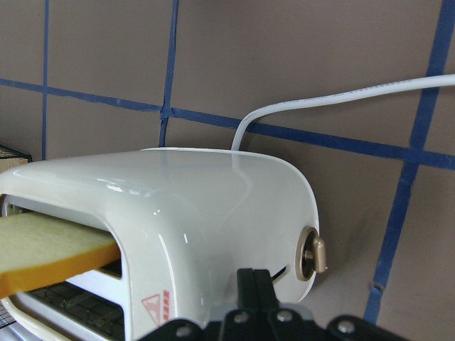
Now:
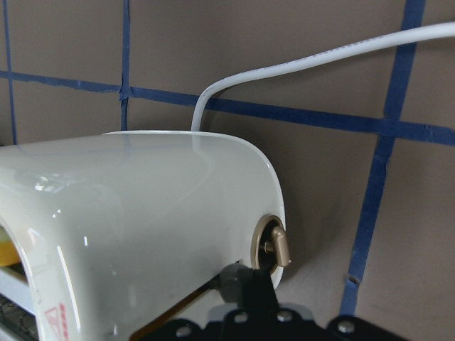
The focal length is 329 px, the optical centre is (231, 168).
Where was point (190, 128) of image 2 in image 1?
[230, 148]
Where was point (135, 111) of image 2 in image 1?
[173, 130]
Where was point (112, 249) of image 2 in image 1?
[207, 247]
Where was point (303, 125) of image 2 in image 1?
[337, 150]
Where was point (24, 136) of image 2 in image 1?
[56, 148]
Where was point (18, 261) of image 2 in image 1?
[104, 258]
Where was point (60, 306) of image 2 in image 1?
[163, 293]
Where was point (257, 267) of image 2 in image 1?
[301, 272]
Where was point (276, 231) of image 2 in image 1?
[316, 241]
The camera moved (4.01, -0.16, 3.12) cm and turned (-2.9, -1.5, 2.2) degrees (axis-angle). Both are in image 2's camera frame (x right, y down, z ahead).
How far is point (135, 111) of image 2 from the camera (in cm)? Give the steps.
In image 1: (173, 130)
Lens distortion: small
With the camera's turn undone = (173, 130) rotated by (2.9, 1.5, -2.2) degrees = (180, 115)
Shift in x = 180 - 135 = 45 px
Pixels from centre = 180 - 231 = -51 px
Depth = (focal length × move right - pixels from centre × move ahead) / shift = (329 × 4.01 - (-51) × 3.12) / 45 = (1319.29 - (-159.12)) / 45 = 1478.41 / 45 = 32.9 cm
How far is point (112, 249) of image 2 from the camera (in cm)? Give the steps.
In image 1: (207, 247)
Lens distortion: small
With the camera's turn undone = (207, 247) rotated by (2.9, 1.5, -2.2) degrees = (219, 230)
Shift in x = 219 - 112 = 107 px
Pixels from centre = 219 - 231 = -12 px
Depth = (focal length × move right - pixels from centre × move ahead) / shift = (329 × 4.01 - (-12) × 3.12) / 107 = (1319.29 - (-37.44)) / 107 = 1356.73 / 107 = 12.7 cm
